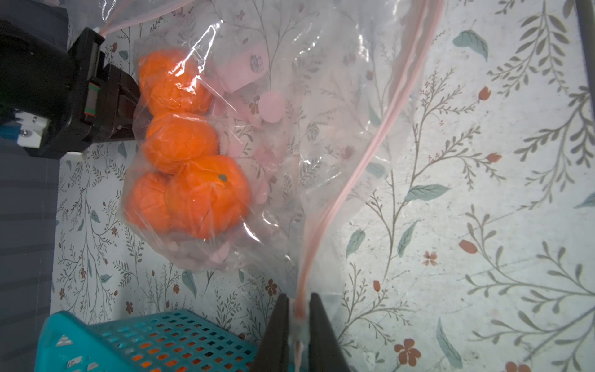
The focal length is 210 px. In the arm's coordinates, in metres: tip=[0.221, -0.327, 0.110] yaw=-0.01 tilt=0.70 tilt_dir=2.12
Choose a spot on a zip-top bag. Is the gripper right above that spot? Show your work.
Zip-top bag: at (321, 129)
Where the gripper would land: (342, 258)
Gap right in the picture ≈ -0.016 m
Gap up in the picture ≈ 0.112 m
Picture right, in the arm's axes = (cos(yaw), sin(yaw)) = (cos(-0.01), sin(-0.01)) = (1.000, -0.010)
Picture up, in the arm's axes = (-sin(yaw), cos(yaw)) = (0.010, 1.000)
Move = gap right * picture right + gap up * picture up = -0.016 * (1.000, -0.010) + 0.112 * (0.010, 1.000) = (-0.015, 0.112) m
Goal = tip + move = (0.221, -0.327) + (-0.015, 0.112) = (0.206, -0.215) m
Length of the move = sqrt((-0.015)^2 + 0.112^2) = 0.113 m
Lined up (within 0.02 m)? 0.113 >= 0.02, so no
